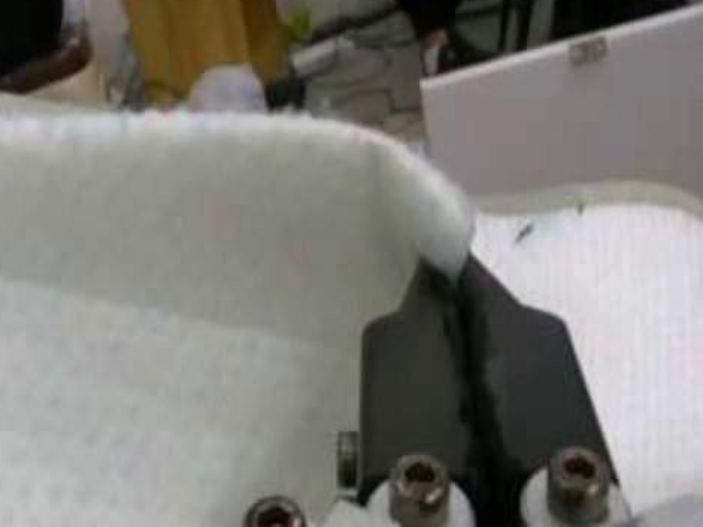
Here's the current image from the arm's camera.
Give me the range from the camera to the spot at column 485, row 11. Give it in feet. 8.9ft
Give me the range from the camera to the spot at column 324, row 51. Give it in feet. 9.7ft
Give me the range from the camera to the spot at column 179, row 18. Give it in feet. 8.3ft
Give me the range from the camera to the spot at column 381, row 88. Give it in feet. 8.2ft
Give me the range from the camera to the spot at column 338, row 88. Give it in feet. 8.7ft
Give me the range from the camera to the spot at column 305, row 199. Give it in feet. 0.5ft
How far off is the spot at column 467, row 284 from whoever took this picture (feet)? 0.4ft
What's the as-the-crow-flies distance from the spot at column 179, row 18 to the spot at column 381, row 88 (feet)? 2.3ft
